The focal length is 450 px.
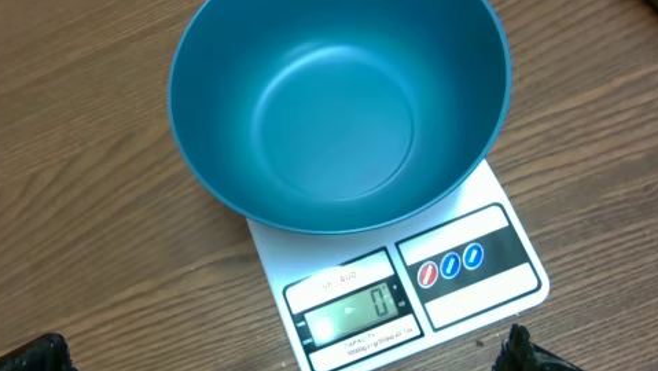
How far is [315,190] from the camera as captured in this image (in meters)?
0.274

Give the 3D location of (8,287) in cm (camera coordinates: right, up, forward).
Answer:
(-23.2, -7.4, 30.0)

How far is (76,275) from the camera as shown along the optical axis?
300 mm

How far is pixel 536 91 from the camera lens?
1.067ft

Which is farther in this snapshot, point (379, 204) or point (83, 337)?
point (83, 337)

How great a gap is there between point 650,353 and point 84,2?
0.498 meters

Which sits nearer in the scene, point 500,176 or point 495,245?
point 495,245

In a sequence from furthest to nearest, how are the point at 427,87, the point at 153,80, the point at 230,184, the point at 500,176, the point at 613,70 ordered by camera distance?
the point at 153,80, the point at 613,70, the point at 500,176, the point at 427,87, the point at 230,184

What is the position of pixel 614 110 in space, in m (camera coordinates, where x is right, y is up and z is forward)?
(0.190, 0.050, 0.316)

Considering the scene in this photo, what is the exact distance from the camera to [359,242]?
27.4 cm

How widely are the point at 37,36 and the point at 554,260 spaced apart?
450mm

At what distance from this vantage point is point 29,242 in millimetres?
312

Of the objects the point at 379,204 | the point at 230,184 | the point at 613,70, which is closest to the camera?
the point at 230,184

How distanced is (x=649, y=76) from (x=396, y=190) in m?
0.203

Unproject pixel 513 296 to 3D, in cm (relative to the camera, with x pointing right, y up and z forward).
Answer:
(10.5, -6.4, 26.4)

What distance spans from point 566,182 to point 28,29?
17.99 inches

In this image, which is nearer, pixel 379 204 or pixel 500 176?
pixel 379 204

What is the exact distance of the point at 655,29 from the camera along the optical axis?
335 mm

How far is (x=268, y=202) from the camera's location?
254 mm

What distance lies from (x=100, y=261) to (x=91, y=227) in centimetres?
2.8

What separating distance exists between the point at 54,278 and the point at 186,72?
0.608 feet

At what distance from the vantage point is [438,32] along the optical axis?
263 millimetres

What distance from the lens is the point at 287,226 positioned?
19.9cm
